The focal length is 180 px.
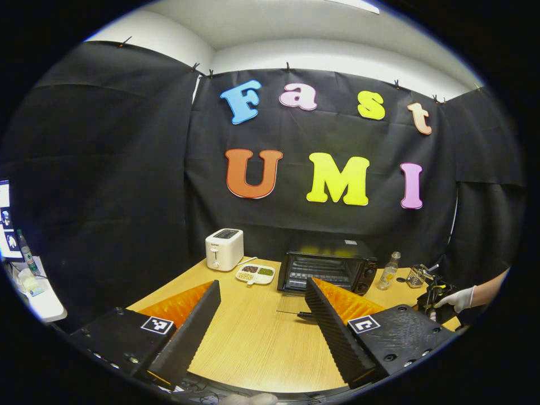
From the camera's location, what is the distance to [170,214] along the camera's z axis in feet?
2.949

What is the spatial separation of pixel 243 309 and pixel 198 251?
676 millimetres

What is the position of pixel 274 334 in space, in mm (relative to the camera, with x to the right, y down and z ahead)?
(17, 423, 379)

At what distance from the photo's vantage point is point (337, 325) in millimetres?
72

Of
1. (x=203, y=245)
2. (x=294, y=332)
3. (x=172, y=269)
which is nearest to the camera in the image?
(x=294, y=332)

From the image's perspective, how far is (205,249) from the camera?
41.58 inches

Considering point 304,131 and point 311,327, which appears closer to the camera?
point 311,327

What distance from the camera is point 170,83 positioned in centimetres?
73.0

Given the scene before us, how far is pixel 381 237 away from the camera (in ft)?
2.920

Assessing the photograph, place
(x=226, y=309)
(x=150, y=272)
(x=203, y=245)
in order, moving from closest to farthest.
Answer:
(x=226, y=309), (x=150, y=272), (x=203, y=245)

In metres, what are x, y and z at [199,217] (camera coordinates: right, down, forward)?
(-0.433, 0.104, 1.049)

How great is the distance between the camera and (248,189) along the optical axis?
1016 millimetres

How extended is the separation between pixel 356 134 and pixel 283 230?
798mm

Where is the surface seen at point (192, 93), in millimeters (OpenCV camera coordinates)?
(-504, -819, 896)

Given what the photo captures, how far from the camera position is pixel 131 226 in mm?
681

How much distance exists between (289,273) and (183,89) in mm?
1298

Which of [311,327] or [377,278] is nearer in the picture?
[311,327]

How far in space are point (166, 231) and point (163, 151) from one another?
0.505 meters

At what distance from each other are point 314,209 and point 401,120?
3.100ft

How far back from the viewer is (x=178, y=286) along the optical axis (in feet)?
1.801

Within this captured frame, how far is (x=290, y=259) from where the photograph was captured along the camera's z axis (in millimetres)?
593

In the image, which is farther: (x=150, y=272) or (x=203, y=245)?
(x=203, y=245)

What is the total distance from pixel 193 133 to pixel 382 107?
50.00 inches
